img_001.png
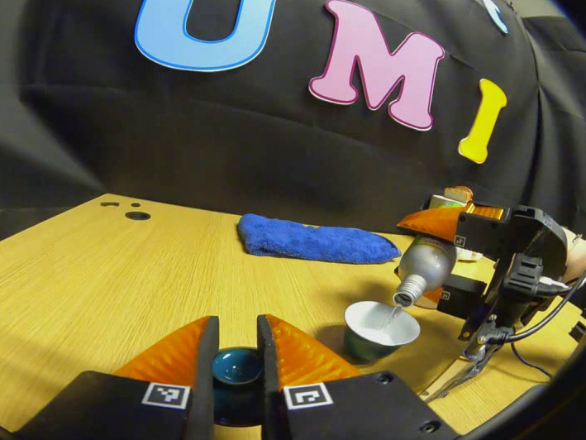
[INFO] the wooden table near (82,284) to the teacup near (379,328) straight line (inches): 12.3
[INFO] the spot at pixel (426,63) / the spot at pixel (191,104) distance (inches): 24.3
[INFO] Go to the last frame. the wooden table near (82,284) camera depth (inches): 8.0
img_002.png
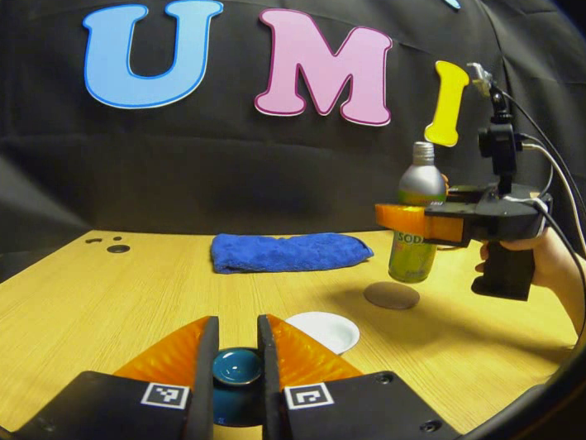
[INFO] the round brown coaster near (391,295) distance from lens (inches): 15.9
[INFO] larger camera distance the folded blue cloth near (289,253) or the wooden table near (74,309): folded blue cloth
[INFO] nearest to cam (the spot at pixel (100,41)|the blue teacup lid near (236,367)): blue teacup lid near (236,367)
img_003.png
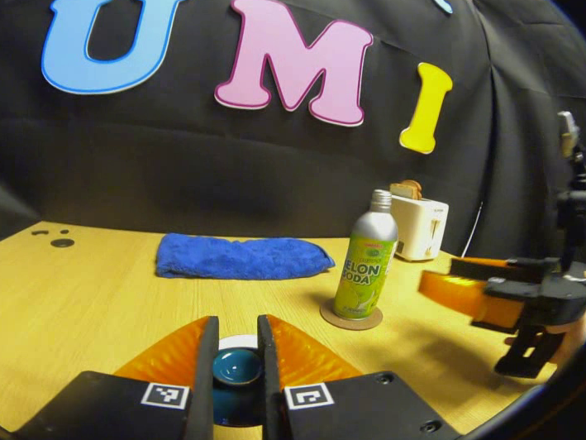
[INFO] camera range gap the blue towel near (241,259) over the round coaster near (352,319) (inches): 4.6
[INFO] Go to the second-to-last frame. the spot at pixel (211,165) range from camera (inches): 21.8
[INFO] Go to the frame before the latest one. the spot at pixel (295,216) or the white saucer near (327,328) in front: white saucer near (327,328)
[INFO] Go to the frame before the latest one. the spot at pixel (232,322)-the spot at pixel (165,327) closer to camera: spot at pixel (165,327)
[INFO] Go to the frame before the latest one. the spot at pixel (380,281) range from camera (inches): 18.1
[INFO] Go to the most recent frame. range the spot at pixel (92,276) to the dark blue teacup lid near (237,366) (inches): 13.8
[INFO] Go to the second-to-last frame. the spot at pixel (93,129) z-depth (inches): 16.5
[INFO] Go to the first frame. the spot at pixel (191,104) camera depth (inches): 18.1
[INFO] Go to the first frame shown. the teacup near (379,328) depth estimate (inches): 9.4
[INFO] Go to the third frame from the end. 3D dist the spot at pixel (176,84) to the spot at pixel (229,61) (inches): 4.9
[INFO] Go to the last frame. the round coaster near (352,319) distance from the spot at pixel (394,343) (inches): 3.1
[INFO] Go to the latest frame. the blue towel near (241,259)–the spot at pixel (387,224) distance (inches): 10.3
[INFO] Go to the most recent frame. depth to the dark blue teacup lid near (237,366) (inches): 4.0
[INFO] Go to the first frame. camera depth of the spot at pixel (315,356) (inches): 3.8
